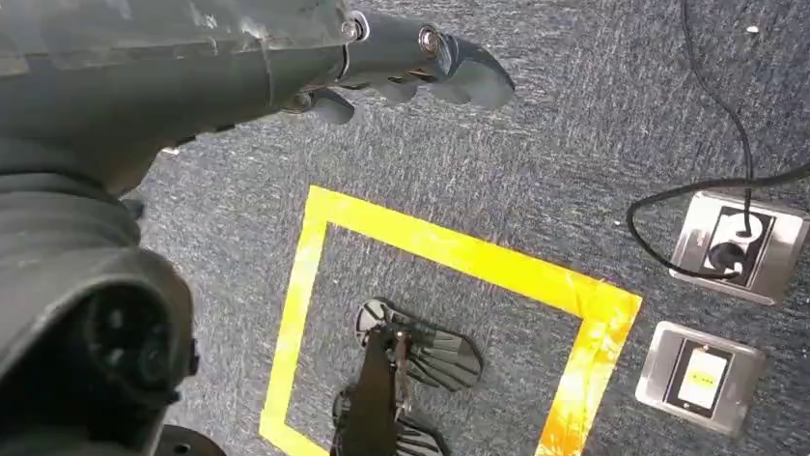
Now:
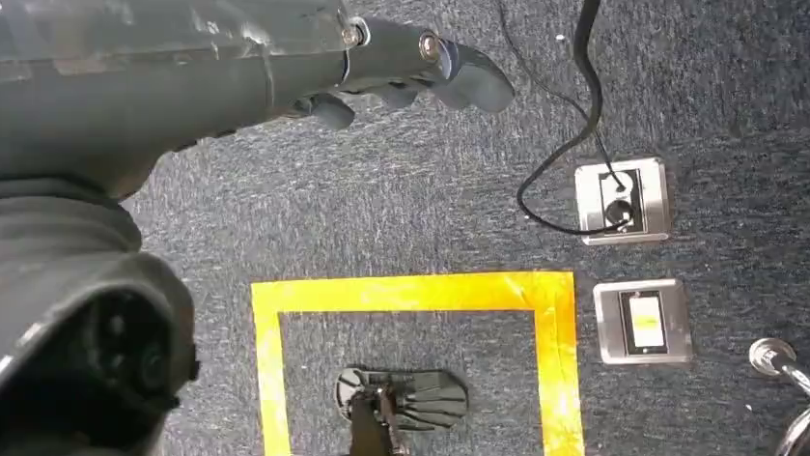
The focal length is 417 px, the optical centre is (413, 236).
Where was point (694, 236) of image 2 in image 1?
[806, 315]
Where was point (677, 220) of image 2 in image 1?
[793, 290]
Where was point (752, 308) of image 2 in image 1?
out of view
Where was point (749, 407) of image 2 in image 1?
out of view
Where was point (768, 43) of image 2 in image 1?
out of view
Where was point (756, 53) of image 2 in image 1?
out of view
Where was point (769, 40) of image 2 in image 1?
out of view
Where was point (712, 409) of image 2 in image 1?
out of view
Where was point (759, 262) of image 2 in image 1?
out of view
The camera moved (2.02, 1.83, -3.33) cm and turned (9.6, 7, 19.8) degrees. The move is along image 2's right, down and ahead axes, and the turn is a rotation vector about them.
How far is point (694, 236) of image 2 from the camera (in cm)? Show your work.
In image 1: (806, 315)
Lens distortion: small
Corrected for the turn = (806, 315) rotated by (-9.6, -7, -19.8) degrees = (740, 256)
Shift in x = 740 - 694 = 46 px
Pixels from centre = 740 - 413 = 327 px
Depth = (focal length * move right - pixels from centre * move ahead) / shift = (417 * 2.02 - 327 * (-3.33)) / 46 = (842.34 - (-1088.91)) / 46 = 1931.25 / 46 = 42.0 cm
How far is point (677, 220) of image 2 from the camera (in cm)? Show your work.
In image 1: (793, 290)
Lens distortion: small
Corrected for the turn = (793, 290) rotated by (-9.6, -7, -19.8) degrees = (720, 239)
Shift in x = 720 - 677 = 43 px
Pixels from centre = 720 - 413 = 307 px
Depth = (focal length * move right - pixels from centre * move ahead) / shift = (417 * 2.02 - 307 * (-3.33)) / 43 = (842.34 - (-1022.31)) / 43 = 1864.65 / 43 = 43.4 cm
